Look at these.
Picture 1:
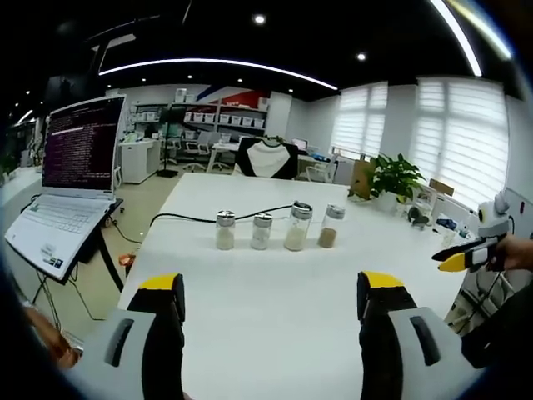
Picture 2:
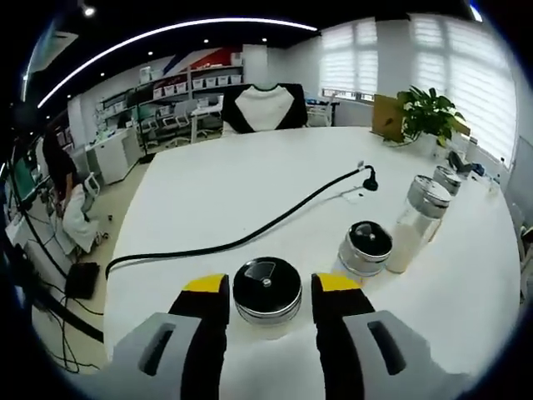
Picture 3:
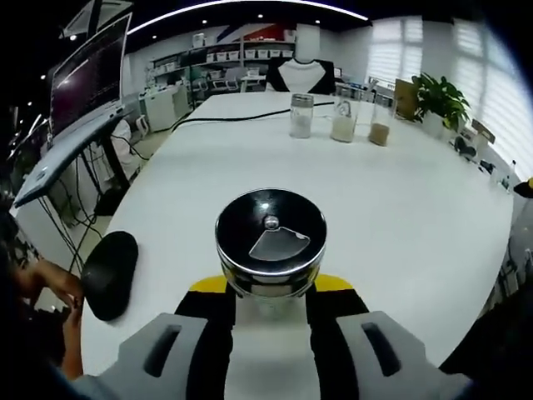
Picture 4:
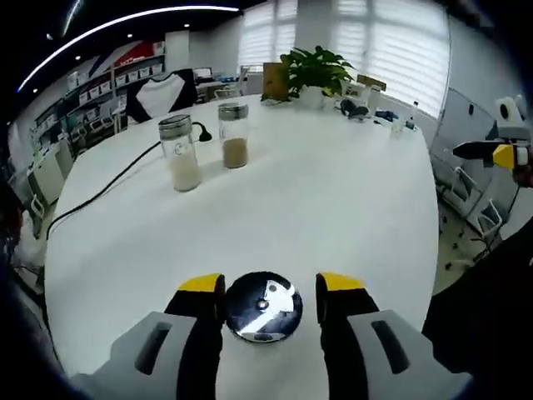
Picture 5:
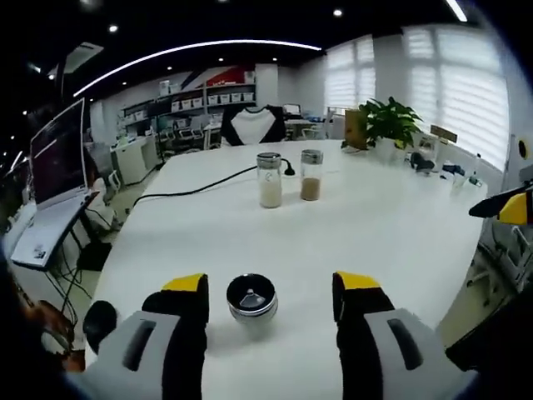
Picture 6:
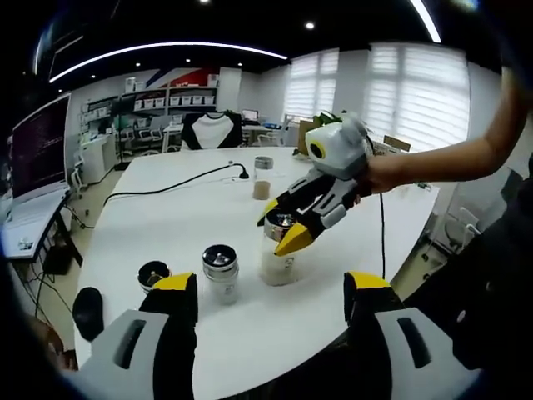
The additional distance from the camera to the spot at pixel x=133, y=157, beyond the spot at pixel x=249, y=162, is 229.1 centimetres.
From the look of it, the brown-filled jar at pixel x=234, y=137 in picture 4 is 30.1 centimetres from the camera.
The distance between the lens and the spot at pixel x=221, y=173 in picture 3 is 24.2 centimetres.
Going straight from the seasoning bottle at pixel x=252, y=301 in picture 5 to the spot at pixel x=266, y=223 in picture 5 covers 24.2 centimetres.
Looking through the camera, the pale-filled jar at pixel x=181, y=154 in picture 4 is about 23.7 centimetres away.
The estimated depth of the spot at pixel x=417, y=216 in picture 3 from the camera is 18.0 centimetres.
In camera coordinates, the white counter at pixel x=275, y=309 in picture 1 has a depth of 27.1 centimetres.
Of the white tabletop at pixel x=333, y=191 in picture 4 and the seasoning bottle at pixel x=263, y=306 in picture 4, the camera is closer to the seasoning bottle.
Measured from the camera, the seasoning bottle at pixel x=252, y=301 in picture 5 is 12.4 centimetres away.
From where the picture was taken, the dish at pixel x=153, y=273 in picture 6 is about 15.0 centimetres away.
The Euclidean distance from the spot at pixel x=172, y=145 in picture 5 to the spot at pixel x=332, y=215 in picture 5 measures 480.1 centimetres.
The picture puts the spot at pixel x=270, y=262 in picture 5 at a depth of 27.1 centimetres.
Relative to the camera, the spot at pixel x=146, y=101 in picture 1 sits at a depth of 358.5 centimetres.
